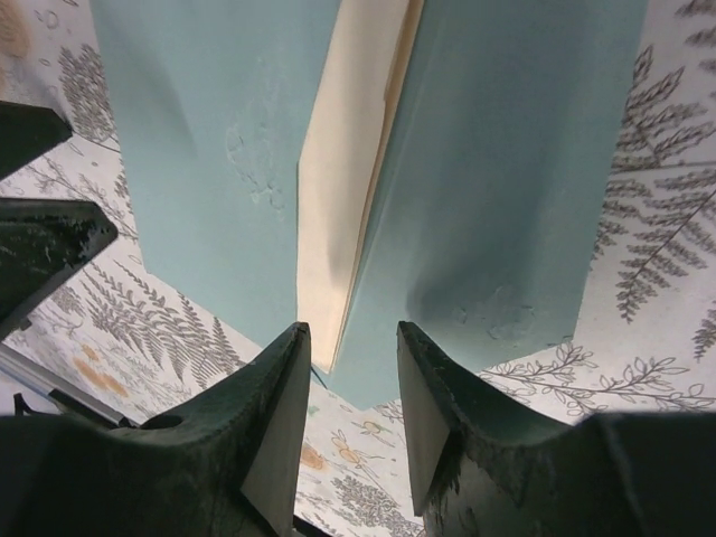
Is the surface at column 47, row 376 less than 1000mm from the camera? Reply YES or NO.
YES
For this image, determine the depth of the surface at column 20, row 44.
~182mm
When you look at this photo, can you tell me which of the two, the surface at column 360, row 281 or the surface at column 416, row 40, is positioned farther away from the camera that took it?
The surface at column 360, row 281
